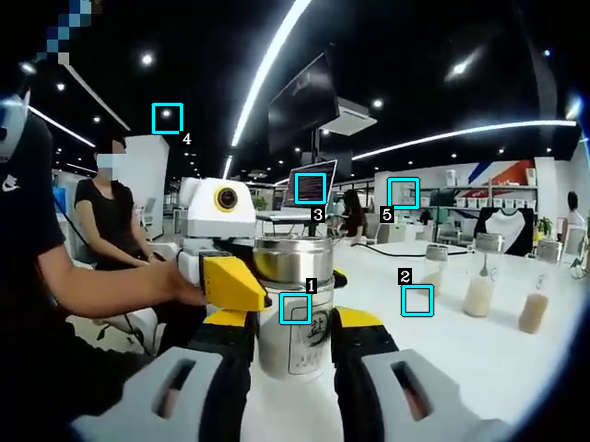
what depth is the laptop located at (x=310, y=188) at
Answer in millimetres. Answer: 872 mm
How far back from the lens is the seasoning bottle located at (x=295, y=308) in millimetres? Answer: 87 mm
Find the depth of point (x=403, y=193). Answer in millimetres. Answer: 5021 mm
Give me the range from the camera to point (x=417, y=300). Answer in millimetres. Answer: 257 mm
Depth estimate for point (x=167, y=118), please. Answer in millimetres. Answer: 3353 mm
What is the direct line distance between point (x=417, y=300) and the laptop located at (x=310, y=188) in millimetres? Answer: 689 mm
